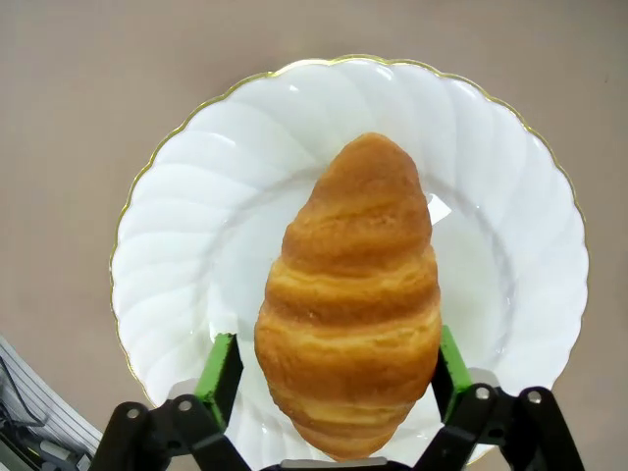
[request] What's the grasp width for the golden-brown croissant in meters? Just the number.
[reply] 0.061
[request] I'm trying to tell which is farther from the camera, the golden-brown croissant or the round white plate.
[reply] round white plate
